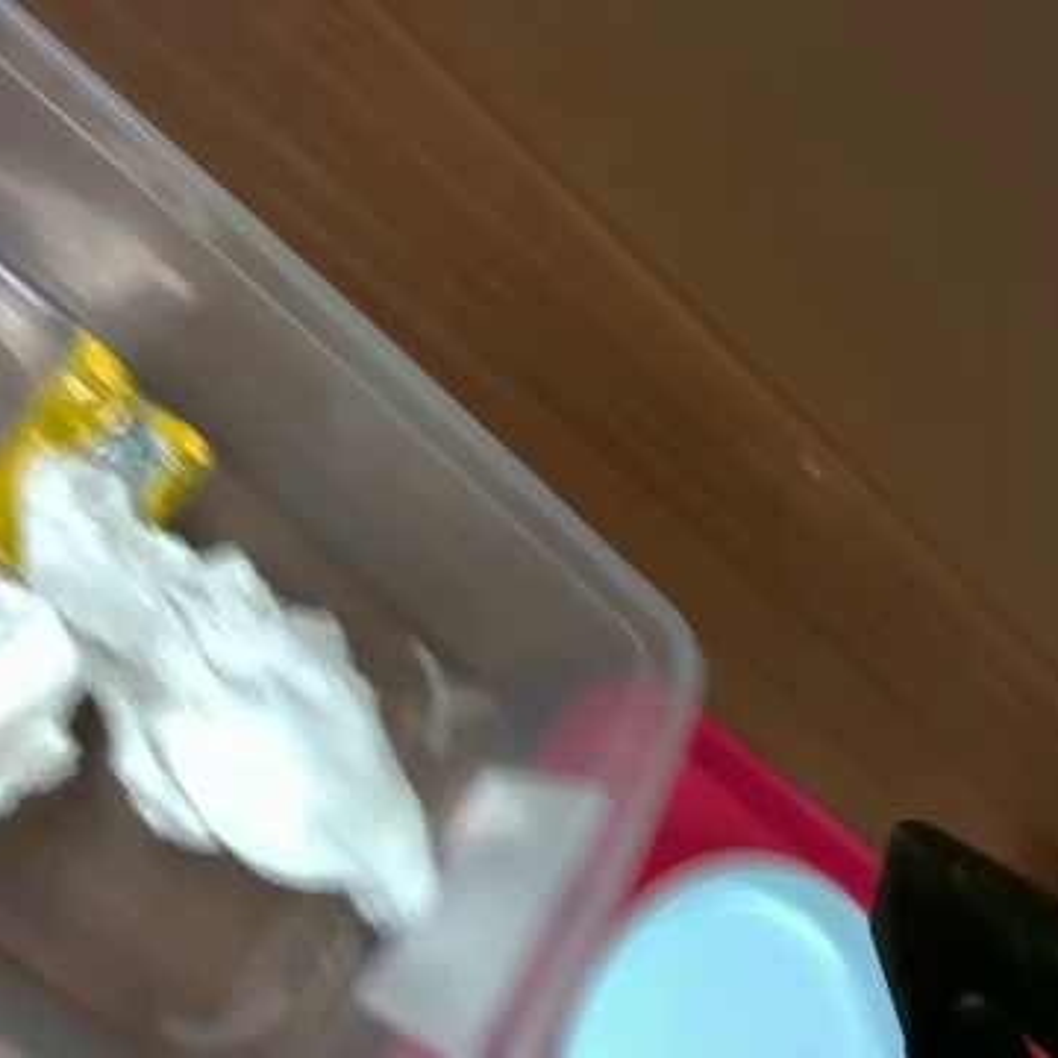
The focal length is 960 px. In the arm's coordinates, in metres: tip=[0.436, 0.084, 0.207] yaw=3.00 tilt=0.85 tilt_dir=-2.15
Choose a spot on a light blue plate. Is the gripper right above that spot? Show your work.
Light blue plate: pixel (736, 974)
Going straight down, the gripper lands at: (101, 829)
Gap right in the picture ~ 0.237 m
Gap up in the picture ~ -0.053 m
Picture right, in the arm's axes = (cos(yaw), sin(yaw)) = (cos(3.00), sin(3.00)) = (-0.990, 0.141)
Picture up, in the arm's axes = (-sin(yaw), cos(yaw)) = (-0.141, -0.990)
Move = gap right * picture right + gap up * picture up = 0.237 * (-0.990, 0.141) + (-0.053) * (-0.141, -0.990) = (-0.227, 0.086) m
New position = tip + move = (0.436, 0.084) + (-0.227, 0.086) = (0.209, 0.170) m
Length of the move = sqrt((-0.227)**2 + 0.086**2) = 0.243 m
Lined up (within 0.02 m)? 0.243 >= 0.02, so no
